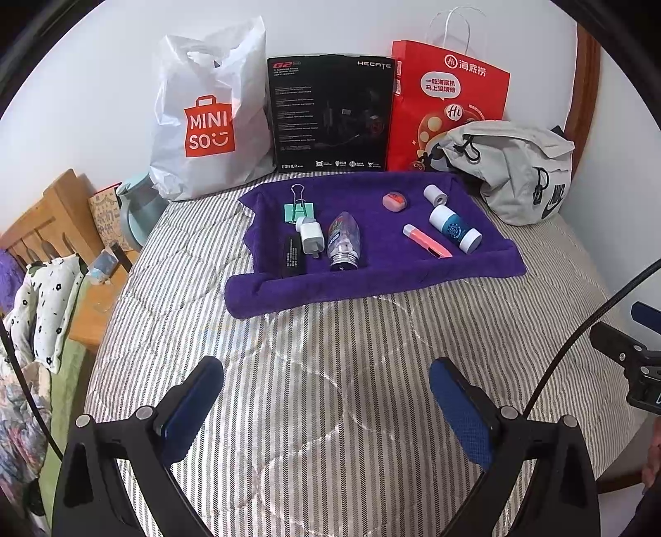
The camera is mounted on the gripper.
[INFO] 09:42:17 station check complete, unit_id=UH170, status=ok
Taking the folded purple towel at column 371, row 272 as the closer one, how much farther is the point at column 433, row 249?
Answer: 53 mm
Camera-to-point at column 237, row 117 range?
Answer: 307 mm
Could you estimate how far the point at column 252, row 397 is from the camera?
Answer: 211 mm
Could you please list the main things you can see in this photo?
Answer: There are two shopping bags, a black box, a light-coloured fabric bag, and a purple cloth holding a binder clip, a clear bottle, a pink stick-shaped item and several other small items.
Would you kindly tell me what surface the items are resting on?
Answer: A striped, quilted padded surface
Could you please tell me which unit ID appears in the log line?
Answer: The unit ID in the log line is UH170.
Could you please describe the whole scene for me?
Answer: Two dark gripper arms with blue pads reach in over a striped, quilted surface. A purple cloth with several small items lies ahead of them, and bags and a black box stand behind it against a pale wall. Wooden furniture and patterned fabrics are visible off to the left.
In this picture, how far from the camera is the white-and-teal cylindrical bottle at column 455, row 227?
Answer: 303 mm
